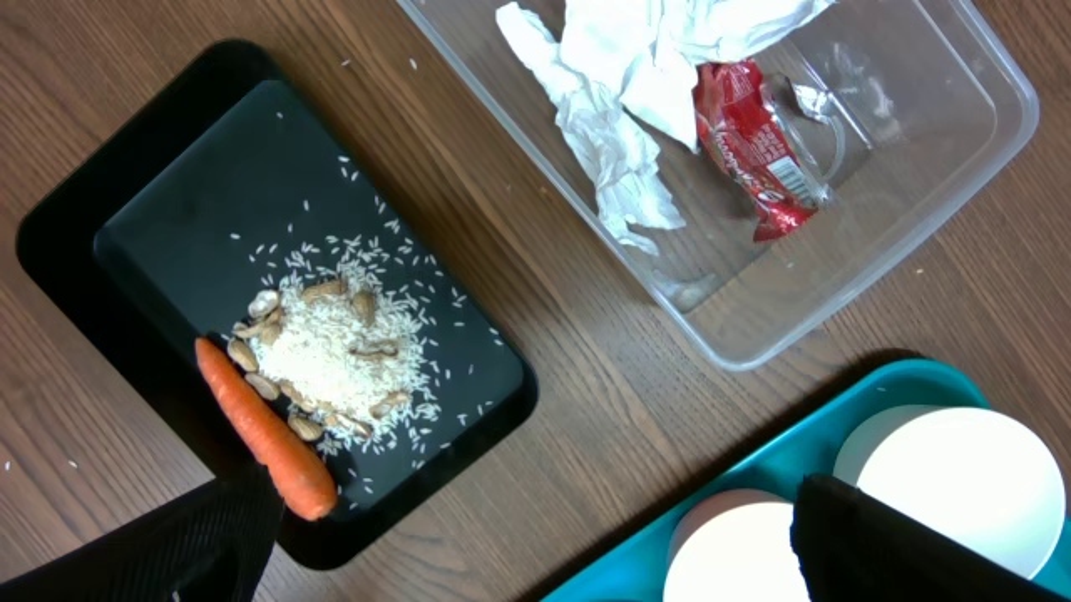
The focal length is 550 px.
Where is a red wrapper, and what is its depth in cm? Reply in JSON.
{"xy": [742, 136], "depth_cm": 30.9}
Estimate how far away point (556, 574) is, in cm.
36.3
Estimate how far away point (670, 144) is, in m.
0.327
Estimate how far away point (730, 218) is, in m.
0.334
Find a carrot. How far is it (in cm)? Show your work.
Pixel: (303, 482)
Edge pixels: (205, 339), (325, 514)
Apparent size = sqrt((325 - 205)**2 + (514 - 339)**2) = 212 px
Physical size ~ 13.1 cm
Distance from the camera = focal length * physical size / apparent size = 550 * 13.1 / 212 = 34.0 cm
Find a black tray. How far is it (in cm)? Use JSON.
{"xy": [210, 169], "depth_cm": 33.1}
